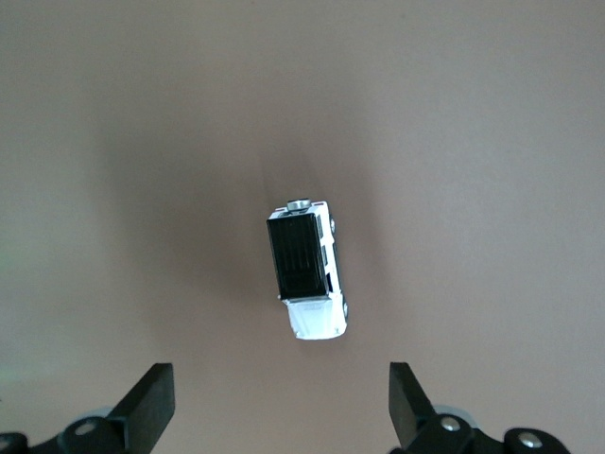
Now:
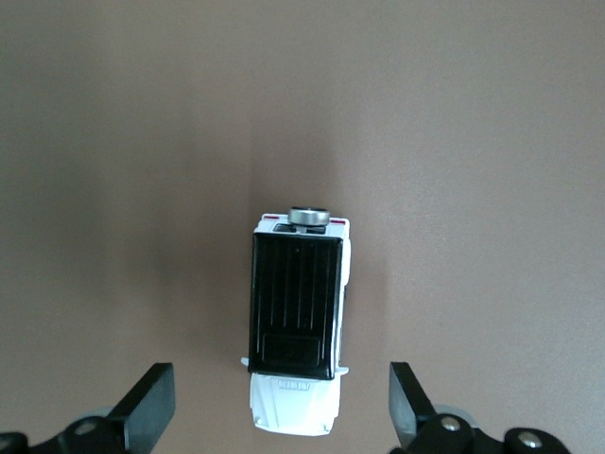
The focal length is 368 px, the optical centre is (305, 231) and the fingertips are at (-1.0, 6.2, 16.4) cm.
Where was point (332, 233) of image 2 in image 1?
[310, 211]
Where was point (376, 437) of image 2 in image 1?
[384, 338]
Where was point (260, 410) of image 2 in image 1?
[297, 327]
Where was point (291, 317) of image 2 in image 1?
[296, 263]
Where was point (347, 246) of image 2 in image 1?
[326, 216]
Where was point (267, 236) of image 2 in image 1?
[274, 220]
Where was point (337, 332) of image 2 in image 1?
[325, 266]
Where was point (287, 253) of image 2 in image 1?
[286, 227]
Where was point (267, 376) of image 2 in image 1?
[295, 304]
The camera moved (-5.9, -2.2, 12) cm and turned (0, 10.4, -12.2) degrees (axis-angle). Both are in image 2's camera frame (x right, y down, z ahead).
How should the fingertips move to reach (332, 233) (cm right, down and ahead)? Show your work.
Match in image 1: (310, 211)
Lens distortion: small
Corrected for the turn = (310, 211) rotated by (0, -10.4, 12.2) degrees = (247, 205)
Shift in x = 247 − 332 = -85 px
Pixels from centre = 247 − 305 = -58 px
Depth = (focal length × move right − pixels from centre × move ahead) ÷ shift = (368 × (-5.9) − (-58) × 12) ÷ (-85) = (-2171.2 − (-696)) ÷ (-85) = -1475.2 ÷ (-85) = 17.4 cm
Right of the camera = (x − centre x) × depth ÷ focal length = (332 − 305) × 17.4 ÷ 368 = 1.3 cm
Down from the camera = (y − centre y) × depth ÷ focal length = (233 − 231) × 17.4 ÷ 368 = 0.1 cm
From the fingertips = (right, down, depth) − fingertips = (1.3, 0.1, 17.4) − (-1.0, 6.2, 16.4) = (2.3, -6.1, 1.0) cm
Would closing now pinch that exact spot? no
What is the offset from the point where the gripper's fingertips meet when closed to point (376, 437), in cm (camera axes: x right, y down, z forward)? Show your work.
Match in image 1: (384, 338)
Lens distortion: small
Corrected for the turn = (384, 338) rotated by (0, -10.4, 12.2) degrees = (293, 343)
Shift in y = 343 − 437 = -94 px
Pixels from centre = 343 − 231 = 112 px
Depth = (focal length × move down − pixels from centre × move ahead) ÷ shift = (368 × (-2.2) − 112 × 12) ÷ (-94) = (-809.6 − 1344) ÷ (-94) = -2153.6 ÷ (-94) = 22.9 cm
Right of the camera ≈ 4.5 cm
Down from the camera ≈ 13.0 cm
From the fingertips = (right, down, depth) − fingertips = (4.5, 13.0, 22.9) − (-1.0, 6.2, 16.4) = (5.5, 6.8, 6.5) cm
Would closing now pinch that exact spot? no
